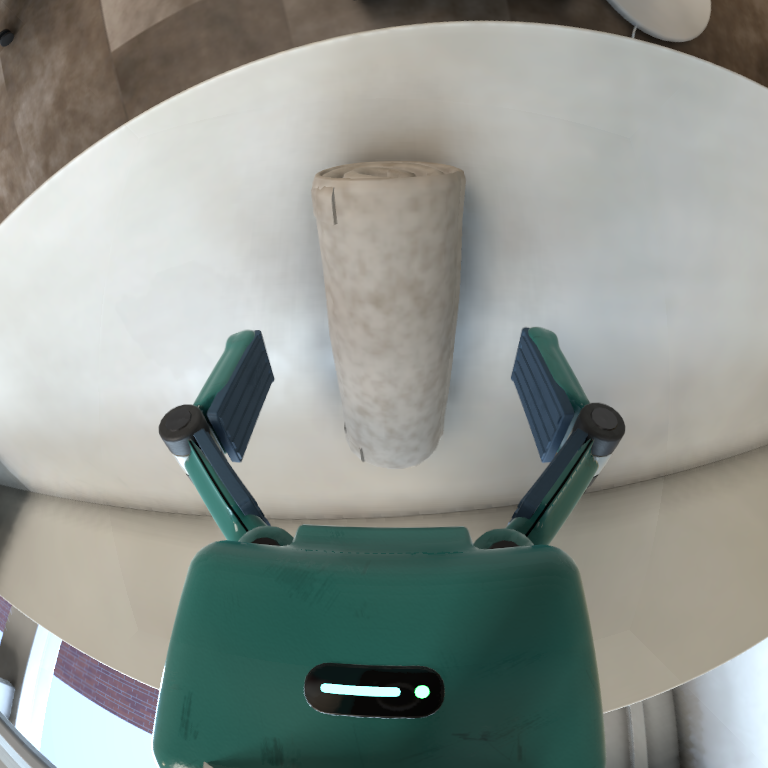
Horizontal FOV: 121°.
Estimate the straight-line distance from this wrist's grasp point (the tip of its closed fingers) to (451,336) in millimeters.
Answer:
26

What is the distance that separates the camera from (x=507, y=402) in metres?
0.203

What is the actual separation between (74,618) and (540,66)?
55.2 centimetres

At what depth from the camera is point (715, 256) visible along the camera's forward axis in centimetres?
12.8

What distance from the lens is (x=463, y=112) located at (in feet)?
0.347

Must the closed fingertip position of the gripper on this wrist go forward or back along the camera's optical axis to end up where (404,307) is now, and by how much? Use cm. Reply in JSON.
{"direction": "back", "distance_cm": 2.2}

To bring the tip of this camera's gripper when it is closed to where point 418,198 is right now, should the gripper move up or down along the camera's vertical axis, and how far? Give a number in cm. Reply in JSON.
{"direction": "up", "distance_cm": 3.9}

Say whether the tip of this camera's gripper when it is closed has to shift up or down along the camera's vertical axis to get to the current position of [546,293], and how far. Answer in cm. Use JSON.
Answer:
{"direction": "up", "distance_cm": 3.0}

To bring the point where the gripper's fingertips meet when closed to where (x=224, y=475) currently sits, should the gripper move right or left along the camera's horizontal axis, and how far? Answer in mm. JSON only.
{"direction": "left", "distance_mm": 42}

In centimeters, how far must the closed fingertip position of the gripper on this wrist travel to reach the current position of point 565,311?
9.3

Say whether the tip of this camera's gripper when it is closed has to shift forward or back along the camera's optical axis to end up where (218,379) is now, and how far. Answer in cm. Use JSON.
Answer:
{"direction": "back", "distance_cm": 2.8}

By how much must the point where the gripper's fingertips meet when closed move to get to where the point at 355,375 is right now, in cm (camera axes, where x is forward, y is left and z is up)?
(0.2, 1.4, -0.9)

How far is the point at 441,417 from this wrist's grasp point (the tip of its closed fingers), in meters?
0.052

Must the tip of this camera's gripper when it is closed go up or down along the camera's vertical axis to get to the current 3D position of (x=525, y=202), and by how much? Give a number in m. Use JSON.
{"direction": "up", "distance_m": 0.062}

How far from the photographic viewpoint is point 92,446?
26.0 cm

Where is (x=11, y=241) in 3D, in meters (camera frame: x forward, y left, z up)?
(0.127, 0.232, 0.089)

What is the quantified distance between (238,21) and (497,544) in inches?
37.77

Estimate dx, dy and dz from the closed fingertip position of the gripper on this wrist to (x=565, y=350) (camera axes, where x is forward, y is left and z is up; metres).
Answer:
(0.040, -0.094, 0.006)

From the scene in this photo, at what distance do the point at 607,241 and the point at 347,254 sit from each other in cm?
11.9

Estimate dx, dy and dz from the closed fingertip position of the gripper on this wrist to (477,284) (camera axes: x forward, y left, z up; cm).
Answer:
(1.9, -3.9, 3.2)
